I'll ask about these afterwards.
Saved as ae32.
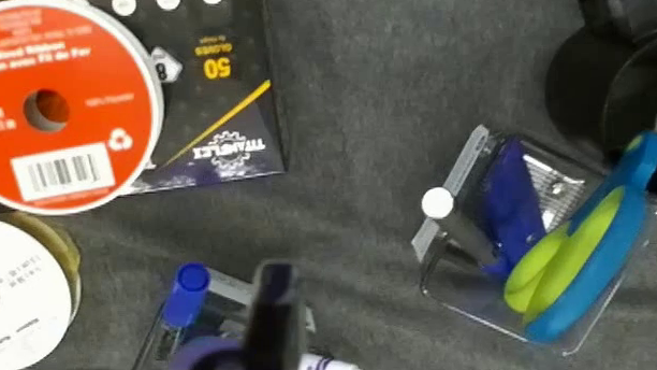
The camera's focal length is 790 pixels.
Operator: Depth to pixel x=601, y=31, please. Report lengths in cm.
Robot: Depth: 41.0 centimeters.
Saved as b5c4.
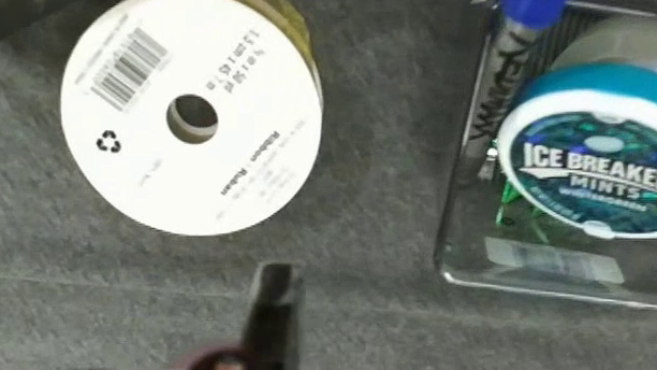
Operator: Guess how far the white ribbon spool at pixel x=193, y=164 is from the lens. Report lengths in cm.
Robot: The white ribbon spool at pixel x=193, y=164 sits about 32.1 centimeters away.
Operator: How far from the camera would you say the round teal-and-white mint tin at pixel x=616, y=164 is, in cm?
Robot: I'd say 24.2 centimeters.
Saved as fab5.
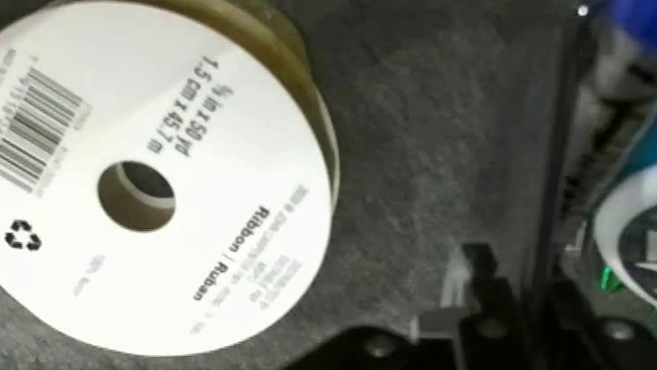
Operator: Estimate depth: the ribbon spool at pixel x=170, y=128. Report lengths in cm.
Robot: It's roughly 19.9 centimeters from the lens.
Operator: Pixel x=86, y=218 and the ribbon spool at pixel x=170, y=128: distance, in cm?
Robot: The distance is about 3.7 centimeters.
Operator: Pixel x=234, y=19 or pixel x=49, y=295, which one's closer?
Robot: Pixel x=234, y=19 is closer.
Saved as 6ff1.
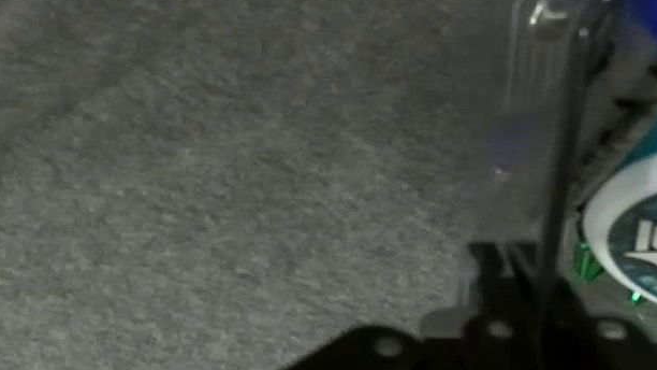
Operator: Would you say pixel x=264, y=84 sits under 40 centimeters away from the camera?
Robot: Yes.
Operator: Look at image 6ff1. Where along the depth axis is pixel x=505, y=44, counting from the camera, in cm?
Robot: It's about 24.7 centimeters away.
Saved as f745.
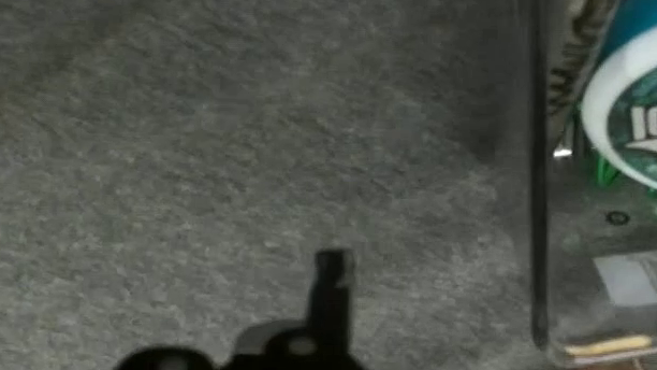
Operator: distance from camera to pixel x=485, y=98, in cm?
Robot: 22.4 centimeters.
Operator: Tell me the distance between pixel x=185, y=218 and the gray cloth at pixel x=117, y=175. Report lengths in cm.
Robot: About 2.3 centimeters.
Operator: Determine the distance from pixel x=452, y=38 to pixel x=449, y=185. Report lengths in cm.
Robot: Just about 4.5 centimeters.
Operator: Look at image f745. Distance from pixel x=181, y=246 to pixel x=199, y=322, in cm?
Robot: It's about 2.8 centimeters.
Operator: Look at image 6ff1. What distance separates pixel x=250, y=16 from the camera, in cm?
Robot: I'd estimate 24.1 centimeters.
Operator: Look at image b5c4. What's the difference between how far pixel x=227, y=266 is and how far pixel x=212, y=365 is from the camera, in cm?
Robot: I'd say 24.4 centimeters.
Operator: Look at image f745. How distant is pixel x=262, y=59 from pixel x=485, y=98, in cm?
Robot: 6.4 centimeters or so.
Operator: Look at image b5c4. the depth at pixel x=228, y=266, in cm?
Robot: Roughly 35.8 centimeters.
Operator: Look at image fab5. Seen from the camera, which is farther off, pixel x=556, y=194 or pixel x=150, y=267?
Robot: That's pixel x=150, y=267.
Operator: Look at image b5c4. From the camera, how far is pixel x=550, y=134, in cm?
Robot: 24.5 centimeters or so.
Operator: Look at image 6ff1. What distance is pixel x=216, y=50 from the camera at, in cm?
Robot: Somewhere near 24.4 centimeters.
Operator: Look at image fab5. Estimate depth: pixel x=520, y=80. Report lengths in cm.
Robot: I'd say 20.5 centimeters.
